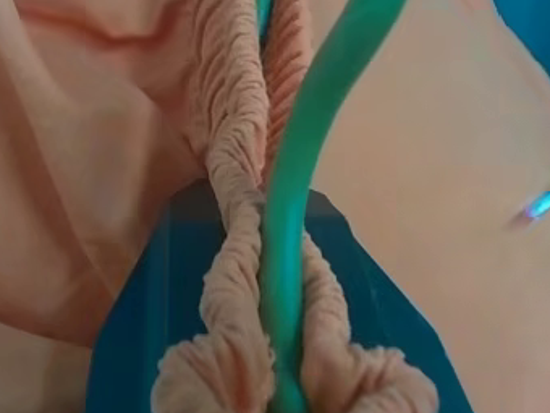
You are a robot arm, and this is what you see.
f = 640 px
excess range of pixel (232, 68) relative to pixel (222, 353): 3.1cm
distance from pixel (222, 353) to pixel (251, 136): 3.4cm
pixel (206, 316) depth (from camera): 6.3cm
